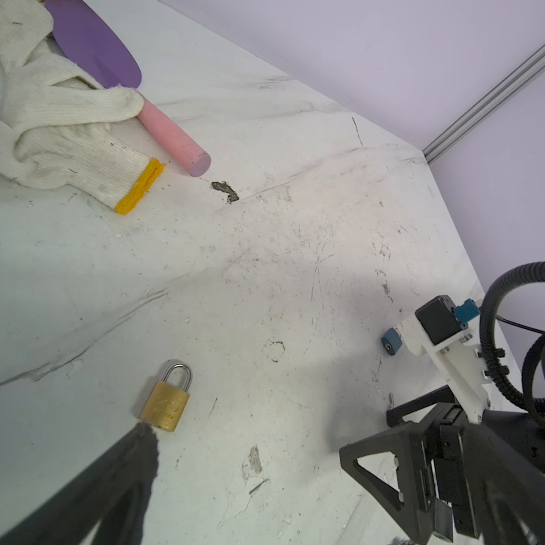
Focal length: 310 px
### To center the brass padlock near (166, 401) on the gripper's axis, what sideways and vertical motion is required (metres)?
left by 0.100 m and down by 0.084 m

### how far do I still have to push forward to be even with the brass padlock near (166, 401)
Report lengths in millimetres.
91 mm

